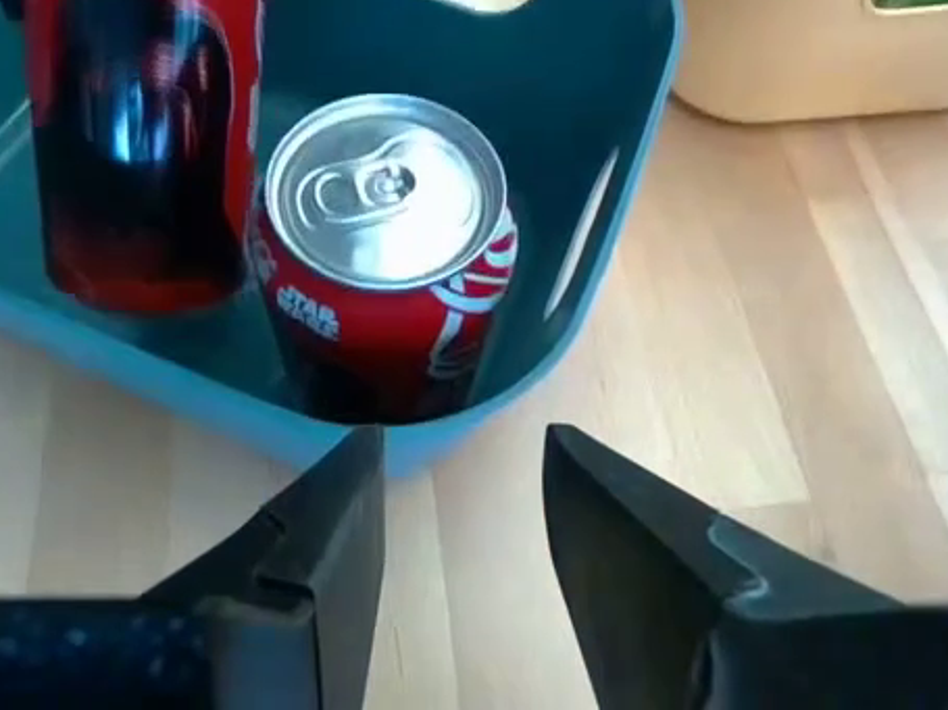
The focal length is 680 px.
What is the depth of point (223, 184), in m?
0.193
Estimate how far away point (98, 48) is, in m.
0.167
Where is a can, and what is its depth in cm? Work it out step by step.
Location: (382, 244)
Endpoints: (251, 258), (515, 258)
Size in pixels = 515 - 251 = 264 px
True size: about 6.1 cm
Depth = focal length * true size / size in pixels = 680 * 6.1 / 264 = 15.7 cm
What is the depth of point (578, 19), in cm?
22.5
